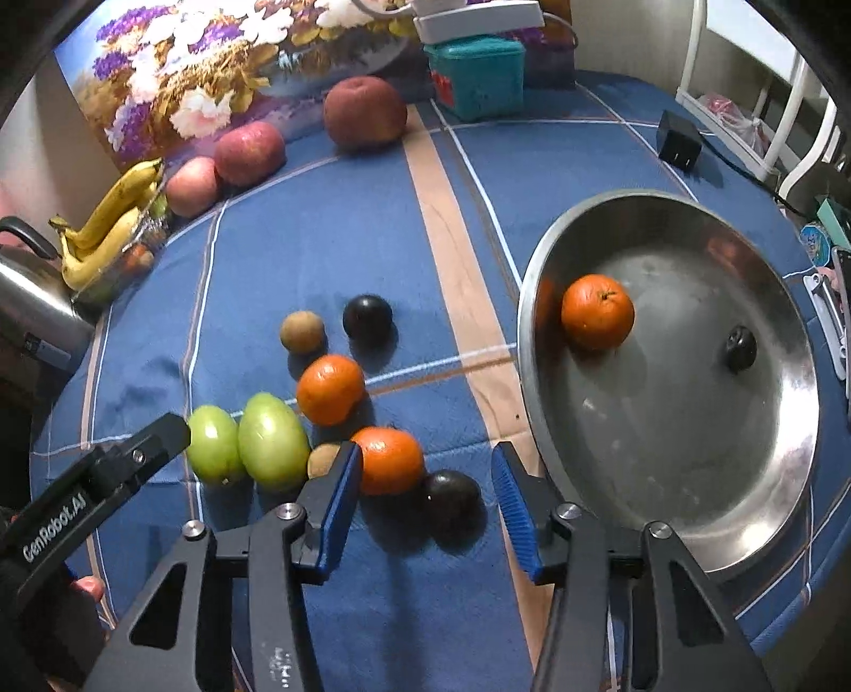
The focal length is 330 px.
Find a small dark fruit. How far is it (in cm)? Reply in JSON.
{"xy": [367, 315], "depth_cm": 16.7}
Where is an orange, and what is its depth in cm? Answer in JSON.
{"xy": [394, 467], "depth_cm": 13.4}
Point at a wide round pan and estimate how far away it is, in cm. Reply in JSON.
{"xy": [651, 431], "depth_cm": 14.2}
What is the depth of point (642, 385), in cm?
15.1
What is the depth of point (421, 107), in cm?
27.2
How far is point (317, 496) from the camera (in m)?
0.085
